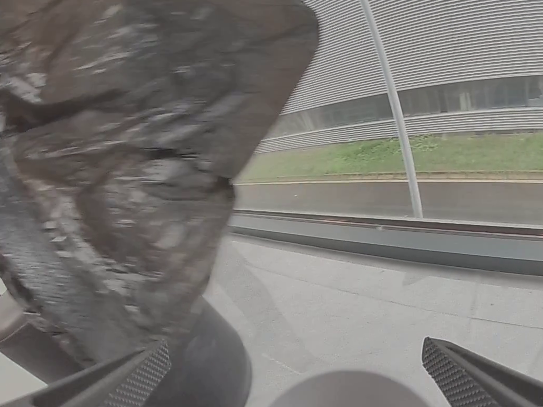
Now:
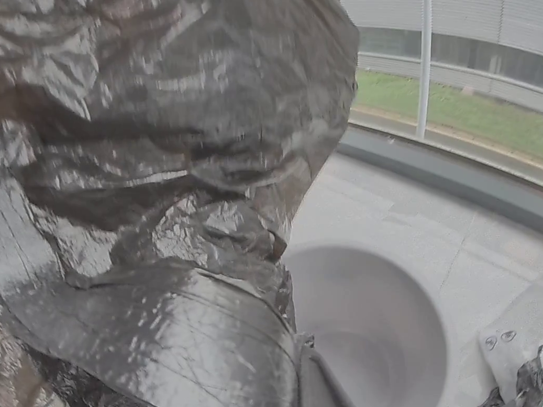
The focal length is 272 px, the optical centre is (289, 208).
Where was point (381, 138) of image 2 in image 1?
[371, 227]
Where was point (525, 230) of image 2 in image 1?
[531, 278]
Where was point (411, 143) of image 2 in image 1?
[400, 224]
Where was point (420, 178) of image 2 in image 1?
[416, 257]
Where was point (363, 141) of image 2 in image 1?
[353, 233]
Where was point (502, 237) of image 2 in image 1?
[510, 293]
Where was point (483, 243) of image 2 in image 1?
[492, 306]
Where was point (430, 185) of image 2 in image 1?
[427, 262]
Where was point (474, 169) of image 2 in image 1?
[465, 233]
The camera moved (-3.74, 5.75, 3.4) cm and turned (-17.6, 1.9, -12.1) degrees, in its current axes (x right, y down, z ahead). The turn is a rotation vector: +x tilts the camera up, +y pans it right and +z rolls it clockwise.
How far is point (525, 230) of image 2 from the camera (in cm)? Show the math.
Match in image 1: (531, 278)
Lens distortion: too large to triangulate
Depth ≈ 46.7 cm
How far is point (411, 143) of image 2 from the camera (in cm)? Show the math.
Match in image 1: (400, 224)
Lens distortion: too large to triangulate
Depth ≈ 65.3 cm
